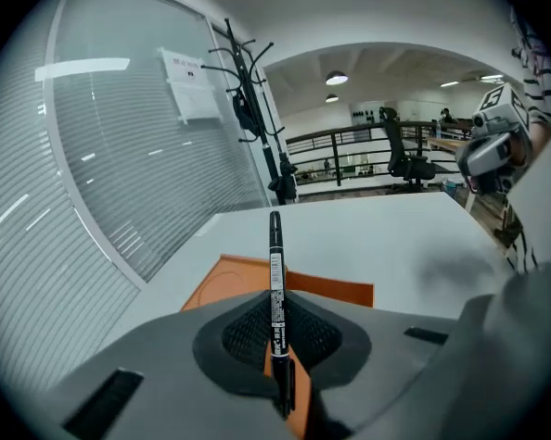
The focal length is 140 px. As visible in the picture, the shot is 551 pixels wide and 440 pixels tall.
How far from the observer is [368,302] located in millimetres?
149

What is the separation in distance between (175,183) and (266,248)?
0.498 m

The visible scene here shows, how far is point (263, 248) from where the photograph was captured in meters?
0.375

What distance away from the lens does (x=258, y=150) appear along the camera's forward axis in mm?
1075

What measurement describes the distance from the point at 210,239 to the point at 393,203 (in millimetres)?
650

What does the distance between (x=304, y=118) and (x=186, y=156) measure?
4.579 meters

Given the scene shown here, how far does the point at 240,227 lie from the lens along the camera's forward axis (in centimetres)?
51.0

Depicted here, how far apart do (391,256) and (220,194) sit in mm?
811

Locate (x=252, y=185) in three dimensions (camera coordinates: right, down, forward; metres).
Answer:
(-0.183, -0.277, 1.109)

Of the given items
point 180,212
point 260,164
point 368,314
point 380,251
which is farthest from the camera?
point 260,164

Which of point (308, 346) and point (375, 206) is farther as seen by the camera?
point (375, 206)

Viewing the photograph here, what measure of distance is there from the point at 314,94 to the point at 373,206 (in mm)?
4463

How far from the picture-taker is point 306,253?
1.049ft

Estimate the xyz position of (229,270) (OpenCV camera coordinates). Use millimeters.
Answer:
(-84, 91, 241)

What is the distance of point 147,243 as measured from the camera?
1.326ft

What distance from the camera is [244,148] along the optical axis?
1018 millimetres

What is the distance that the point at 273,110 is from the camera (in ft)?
5.412

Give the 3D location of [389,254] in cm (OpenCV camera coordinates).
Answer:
(23.7, 7.1, 24.2)

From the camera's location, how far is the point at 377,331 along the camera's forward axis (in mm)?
41

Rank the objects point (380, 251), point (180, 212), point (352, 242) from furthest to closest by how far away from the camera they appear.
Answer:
1. point (180, 212)
2. point (352, 242)
3. point (380, 251)

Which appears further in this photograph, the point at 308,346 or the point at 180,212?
the point at 180,212

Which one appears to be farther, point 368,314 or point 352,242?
point 352,242

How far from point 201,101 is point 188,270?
877 millimetres
